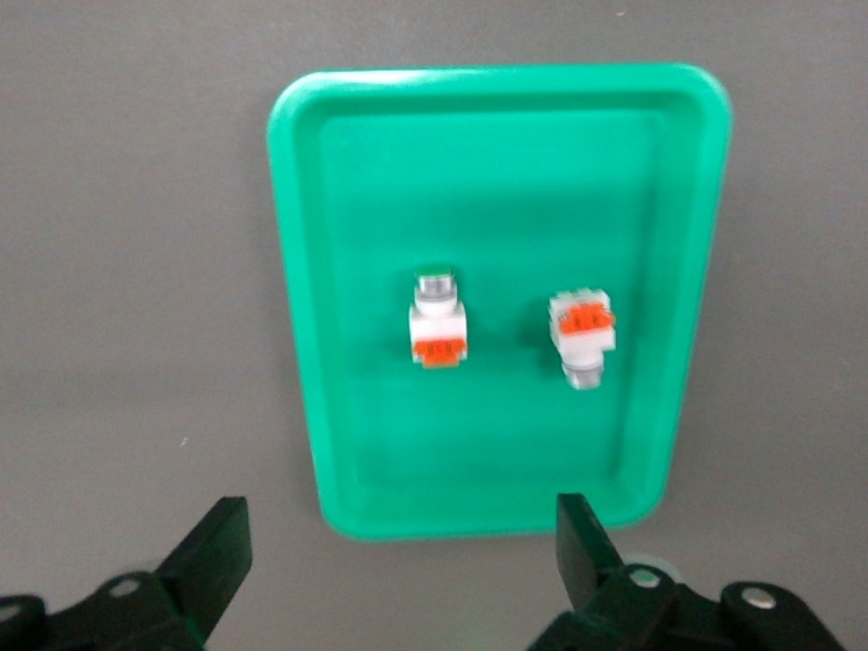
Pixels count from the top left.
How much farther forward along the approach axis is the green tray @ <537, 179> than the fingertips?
18.3 cm.
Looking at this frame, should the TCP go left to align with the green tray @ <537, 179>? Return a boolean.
False
